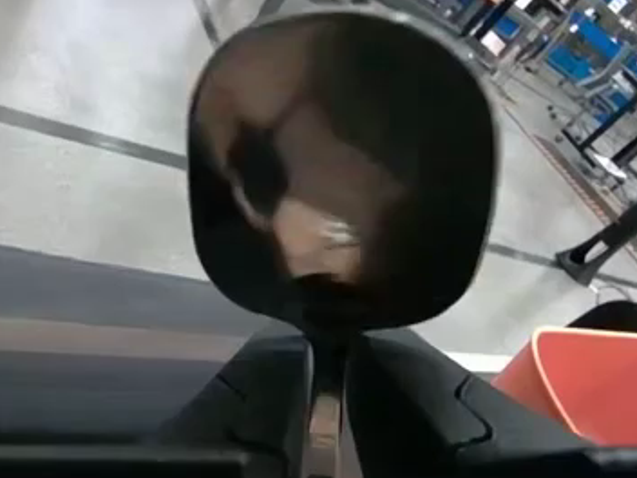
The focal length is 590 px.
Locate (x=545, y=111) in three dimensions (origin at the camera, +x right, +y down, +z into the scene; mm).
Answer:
(2018, -1145, 5365)

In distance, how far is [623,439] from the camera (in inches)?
14.49

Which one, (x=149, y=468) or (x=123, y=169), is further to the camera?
(x=123, y=169)

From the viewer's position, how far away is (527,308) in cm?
260.8

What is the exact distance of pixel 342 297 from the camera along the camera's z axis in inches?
3.37

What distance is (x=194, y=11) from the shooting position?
109.07 inches

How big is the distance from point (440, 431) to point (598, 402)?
34.5cm

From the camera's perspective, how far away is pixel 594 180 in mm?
5053

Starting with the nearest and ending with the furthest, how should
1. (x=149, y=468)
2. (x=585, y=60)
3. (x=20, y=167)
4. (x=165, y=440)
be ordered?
(x=149, y=468) → (x=165, y=440) → (x=20, y=167) → (x=585, y=60)

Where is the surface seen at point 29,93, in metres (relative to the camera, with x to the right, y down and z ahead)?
(-0.846, -0.427, 1.646)

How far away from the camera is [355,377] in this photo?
92mm

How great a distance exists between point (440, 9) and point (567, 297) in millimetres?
1978

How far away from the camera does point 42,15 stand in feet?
6.422

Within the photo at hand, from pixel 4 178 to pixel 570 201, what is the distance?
3.881 metres

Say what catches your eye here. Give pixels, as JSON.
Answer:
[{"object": "pale-handled spoon", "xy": [341, 169]}]

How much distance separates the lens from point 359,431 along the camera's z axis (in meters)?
0.092

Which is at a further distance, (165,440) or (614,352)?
(614,352)

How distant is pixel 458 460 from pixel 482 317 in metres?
2.363
